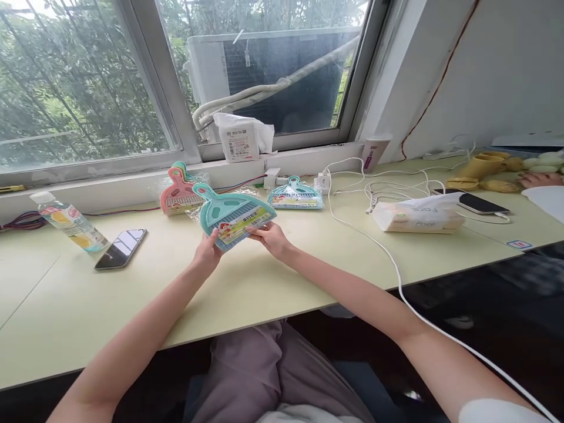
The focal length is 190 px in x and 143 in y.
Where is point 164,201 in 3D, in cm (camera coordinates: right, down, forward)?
(-36.9, -4.2, 52.6)

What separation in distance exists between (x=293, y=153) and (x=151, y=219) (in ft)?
2.036

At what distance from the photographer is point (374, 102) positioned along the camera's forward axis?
0.790 m

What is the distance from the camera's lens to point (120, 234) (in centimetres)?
47.2

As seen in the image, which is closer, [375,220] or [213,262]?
[213,262]

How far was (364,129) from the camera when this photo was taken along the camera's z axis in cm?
87.0

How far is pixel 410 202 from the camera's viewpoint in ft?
1.634

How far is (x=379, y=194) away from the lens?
0.720 metres

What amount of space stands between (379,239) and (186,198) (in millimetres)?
554

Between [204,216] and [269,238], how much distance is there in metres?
0.153

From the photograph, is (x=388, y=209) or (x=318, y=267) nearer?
(x=318, y=267)

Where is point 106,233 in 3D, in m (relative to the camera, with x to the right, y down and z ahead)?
(-0.540, 0.092, 0.474)

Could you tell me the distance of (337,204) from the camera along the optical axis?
65.4 centimetres

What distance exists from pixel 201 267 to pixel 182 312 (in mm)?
97

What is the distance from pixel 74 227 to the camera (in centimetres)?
34.2

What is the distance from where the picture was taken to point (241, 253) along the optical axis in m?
0.389

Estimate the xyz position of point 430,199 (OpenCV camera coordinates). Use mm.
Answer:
(313, -35, 493)

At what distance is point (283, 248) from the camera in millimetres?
372

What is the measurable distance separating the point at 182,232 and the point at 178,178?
224mm

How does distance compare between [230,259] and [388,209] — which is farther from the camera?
[388,209]

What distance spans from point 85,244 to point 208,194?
1.227 ft
